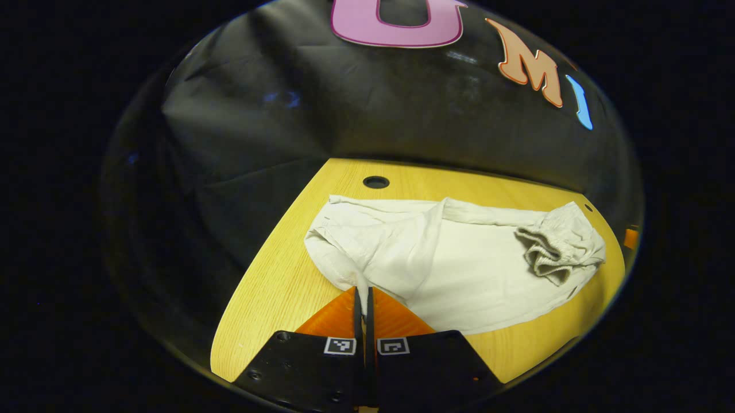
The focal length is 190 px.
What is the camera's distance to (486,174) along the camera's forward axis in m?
0.424

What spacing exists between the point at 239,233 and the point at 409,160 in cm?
53.0

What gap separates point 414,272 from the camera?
0.155 m

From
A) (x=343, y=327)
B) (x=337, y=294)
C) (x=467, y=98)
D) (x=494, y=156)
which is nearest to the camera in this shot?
(x=343, y=327)

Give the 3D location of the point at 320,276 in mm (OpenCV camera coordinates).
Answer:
(-44, 71, 160)

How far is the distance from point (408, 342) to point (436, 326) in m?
0.071

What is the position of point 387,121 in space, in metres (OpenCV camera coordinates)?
(0.047, -0.231, 0.377)

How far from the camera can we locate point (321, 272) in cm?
15.1

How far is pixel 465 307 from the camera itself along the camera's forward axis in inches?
4.77

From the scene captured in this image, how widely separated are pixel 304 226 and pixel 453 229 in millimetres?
187

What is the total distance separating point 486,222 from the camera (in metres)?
0.218

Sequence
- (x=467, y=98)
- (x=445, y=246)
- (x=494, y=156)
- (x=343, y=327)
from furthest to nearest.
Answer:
1. (x=494, y=156)
2. (x=467, y=98)
3. (x=445, y=246)
4. (x=343, y=327)

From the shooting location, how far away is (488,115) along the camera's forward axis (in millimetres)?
315

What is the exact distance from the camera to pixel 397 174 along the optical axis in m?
0.374

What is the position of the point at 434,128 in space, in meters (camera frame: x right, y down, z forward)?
(0.158, -0.218, 0.374)

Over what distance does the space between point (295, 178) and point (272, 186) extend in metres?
0.066

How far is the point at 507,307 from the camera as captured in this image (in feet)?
0.365

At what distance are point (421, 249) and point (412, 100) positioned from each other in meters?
0.355

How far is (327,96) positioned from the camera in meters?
0.331

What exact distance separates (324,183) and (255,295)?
248 millimetres

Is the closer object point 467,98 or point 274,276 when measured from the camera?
point 274,276

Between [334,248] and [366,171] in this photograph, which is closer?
[334,248]

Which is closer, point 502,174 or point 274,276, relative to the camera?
point 274,276
